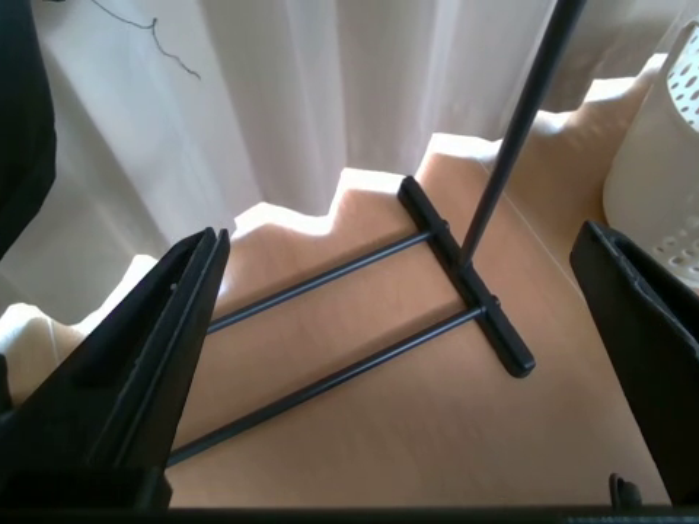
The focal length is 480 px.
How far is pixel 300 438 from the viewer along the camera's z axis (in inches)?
28.77

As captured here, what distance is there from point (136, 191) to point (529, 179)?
74.0cm

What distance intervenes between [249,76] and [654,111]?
0.588 meters

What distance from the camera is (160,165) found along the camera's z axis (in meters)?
0.602

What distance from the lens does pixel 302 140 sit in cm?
71.5

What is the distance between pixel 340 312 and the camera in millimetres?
832

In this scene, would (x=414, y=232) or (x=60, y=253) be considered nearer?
(x=60, y=253)

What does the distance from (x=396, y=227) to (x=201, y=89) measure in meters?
0.435

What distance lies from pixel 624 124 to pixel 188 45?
93.1 centimetres

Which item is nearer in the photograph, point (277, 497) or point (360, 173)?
point (277, 497)

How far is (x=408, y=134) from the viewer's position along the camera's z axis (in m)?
0.840

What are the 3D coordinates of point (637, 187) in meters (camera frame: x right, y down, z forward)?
(0.477, -0.125, 0.779)

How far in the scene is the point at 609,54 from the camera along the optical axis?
0.925 m

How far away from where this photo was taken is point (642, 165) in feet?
2.477

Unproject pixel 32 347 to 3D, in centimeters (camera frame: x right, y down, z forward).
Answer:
(-54.1, 14.5, 82.2)

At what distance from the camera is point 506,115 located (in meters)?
0.926

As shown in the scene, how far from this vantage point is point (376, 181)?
0.956 meters

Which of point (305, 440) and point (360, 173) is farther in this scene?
point (360, 173)

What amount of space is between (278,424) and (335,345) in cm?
15.3

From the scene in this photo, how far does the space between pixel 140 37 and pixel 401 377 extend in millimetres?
585

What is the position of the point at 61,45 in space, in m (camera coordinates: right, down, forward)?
(-0.247, -0.186, 0.413)
